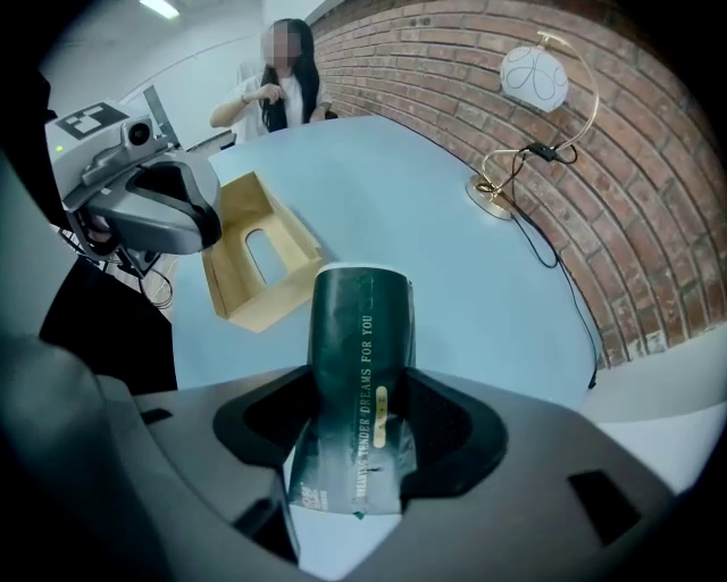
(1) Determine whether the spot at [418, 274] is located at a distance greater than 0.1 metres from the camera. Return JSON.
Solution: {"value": true}
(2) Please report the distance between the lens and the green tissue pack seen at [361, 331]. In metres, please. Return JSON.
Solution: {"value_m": 0.090}
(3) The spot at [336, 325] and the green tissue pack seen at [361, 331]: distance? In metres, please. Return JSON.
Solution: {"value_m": 0.014}
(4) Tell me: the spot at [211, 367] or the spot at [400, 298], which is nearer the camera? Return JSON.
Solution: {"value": "spot at [400, 298]"}
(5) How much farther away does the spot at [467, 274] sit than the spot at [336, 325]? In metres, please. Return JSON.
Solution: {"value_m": 0.173}
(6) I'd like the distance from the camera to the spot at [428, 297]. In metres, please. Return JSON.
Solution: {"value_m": 0.245}
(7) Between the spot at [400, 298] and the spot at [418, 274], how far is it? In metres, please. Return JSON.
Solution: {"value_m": 0.174}
